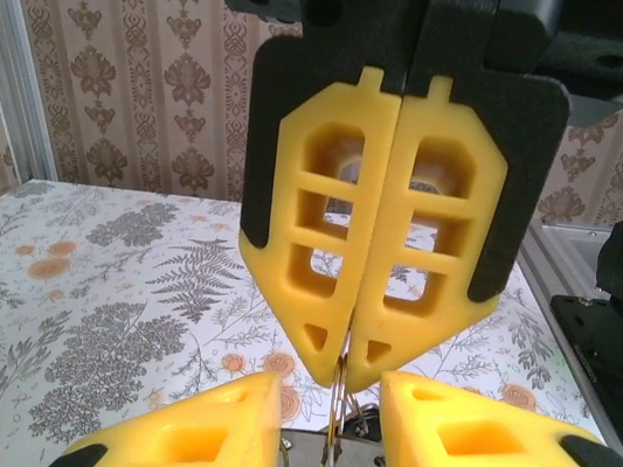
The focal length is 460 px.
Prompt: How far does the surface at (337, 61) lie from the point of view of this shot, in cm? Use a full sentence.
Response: The distance between the lens and the surface at (337, 61) is 7.5 centimeters.

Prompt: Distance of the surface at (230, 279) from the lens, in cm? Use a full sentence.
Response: Relative to the camera, the surface at (230, 279) sits at a depth of 50.0 centimeters.

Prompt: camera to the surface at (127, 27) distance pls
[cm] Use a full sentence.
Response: From the viewpoint of this photo, the surface at (127, 27) is 62.9 centimeters away.

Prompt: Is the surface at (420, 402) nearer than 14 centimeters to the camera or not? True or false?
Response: True

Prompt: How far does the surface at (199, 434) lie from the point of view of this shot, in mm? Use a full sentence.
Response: The depth of the surface at (199, 434) is 73 millimeters.

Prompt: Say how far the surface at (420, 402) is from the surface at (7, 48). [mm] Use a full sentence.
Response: As the crow flies, the surface at (420, 402) to the surface at (7, 48) is 783 millimeters.

